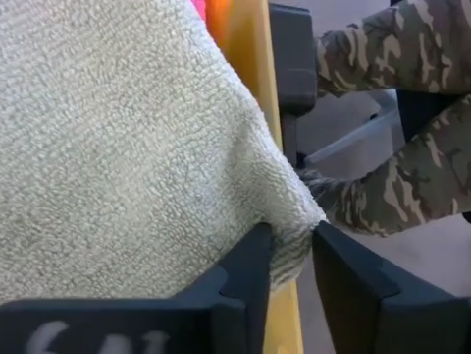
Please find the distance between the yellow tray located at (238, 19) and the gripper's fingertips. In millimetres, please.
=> 93
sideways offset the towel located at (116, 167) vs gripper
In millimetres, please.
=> left: 58
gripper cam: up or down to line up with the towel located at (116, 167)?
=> up
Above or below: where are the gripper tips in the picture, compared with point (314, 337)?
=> above
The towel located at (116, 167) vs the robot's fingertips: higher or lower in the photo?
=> higher
